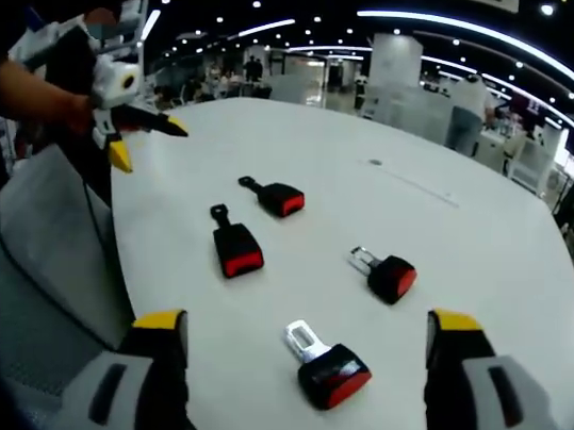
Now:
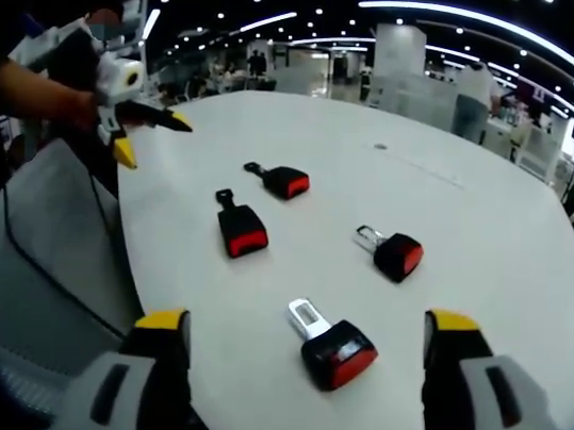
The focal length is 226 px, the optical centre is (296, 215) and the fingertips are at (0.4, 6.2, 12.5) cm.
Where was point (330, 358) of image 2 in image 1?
[326, 380]
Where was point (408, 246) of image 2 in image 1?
[402, 269]
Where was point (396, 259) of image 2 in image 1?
[390, 282]
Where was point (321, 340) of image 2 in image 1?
[317, 362]
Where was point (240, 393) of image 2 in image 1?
[239, 411]
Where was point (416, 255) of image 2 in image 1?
[410, 278]
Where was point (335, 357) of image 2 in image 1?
[331, 379]
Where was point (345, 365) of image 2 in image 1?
[340, 387]
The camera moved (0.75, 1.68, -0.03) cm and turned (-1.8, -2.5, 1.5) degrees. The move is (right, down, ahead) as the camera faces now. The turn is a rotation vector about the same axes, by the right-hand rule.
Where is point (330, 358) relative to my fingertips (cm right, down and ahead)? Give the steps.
Match in image 1: (326, 380)
Lens distortion: too large to triangulate
Estimated depth ≈ 13.8 cm
Right of the camera ≈ 2.4 cm
Down from the camera ≈ 10.3 cm
From the fingertips = (right, down, depth) − fingertips = (2.4, 10.3, 13.8) − (0.4, 6.2, 12.5) = (2.0, 4.1, 1.3) cm
Between the fingers? no
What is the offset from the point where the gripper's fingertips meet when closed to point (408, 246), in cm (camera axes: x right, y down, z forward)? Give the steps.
Match in image 1: (402, 269)
Lens distortion: too large to triangulate
Estimated depth ≈ 22.6 cm
Right of the camera ≈ 12.3 cm
Down from the camera ≈ 3.4 cm
From the fingertips = (right, down, depth) − fingertips = (12.3, 3.4, 22.6) − (0.4, 6.2, 12.5) = (11.9, -2.8, 10.1) cm
Between the fingers? no
